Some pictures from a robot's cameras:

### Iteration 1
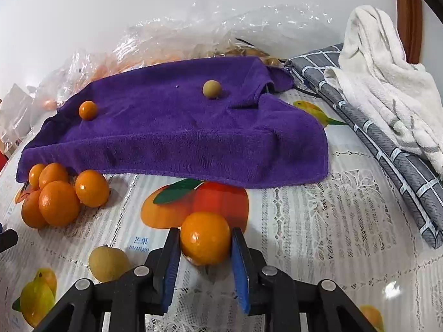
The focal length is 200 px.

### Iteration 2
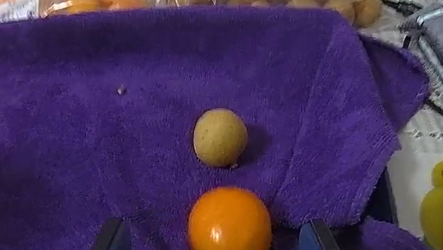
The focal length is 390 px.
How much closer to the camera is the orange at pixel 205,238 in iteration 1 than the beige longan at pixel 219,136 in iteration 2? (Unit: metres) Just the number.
0.067

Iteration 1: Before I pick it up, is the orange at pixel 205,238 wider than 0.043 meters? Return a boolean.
false

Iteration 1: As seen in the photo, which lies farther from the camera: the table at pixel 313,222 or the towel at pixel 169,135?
towel

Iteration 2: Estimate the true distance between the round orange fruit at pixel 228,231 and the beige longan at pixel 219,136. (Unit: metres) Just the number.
0.050

